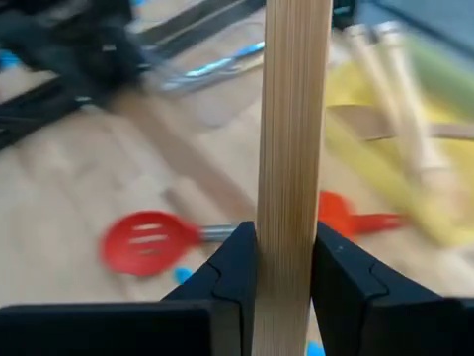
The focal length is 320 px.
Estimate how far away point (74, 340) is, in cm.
3.5
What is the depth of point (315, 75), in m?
0.085
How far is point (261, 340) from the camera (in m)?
0.101
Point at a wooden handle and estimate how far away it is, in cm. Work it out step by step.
Position in the image: (298, 18)
Edges: (258, 176), (317, 179)
Apparent size = sqrt((317 - 258)**2 + (179 - 176)**2) = 59 px
True size ~ 1.6 cm
Distance = focal length * true size / apparent size = 320 * 1.6 / 59 = 8.7 cm
